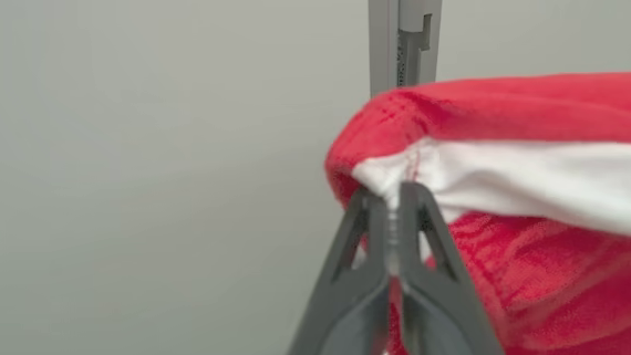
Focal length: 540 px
What's the distance from my viewpoint to point 560,63 in centimeters? -> Roughly 59.5 cm
I'm wondering how far point 616,8 is from point 78,181. I need it in centimeters. -> Roughly 58.9 cm
Between point 332,68 and point 216,14, which is nearer the lens? -> Point 216,14
Point 616,8: more than 40 cm from the lens or not? -> Yes
How far does point 216,14 sit from point 82,232 in centimeters? -> Roughly 20.8 cm
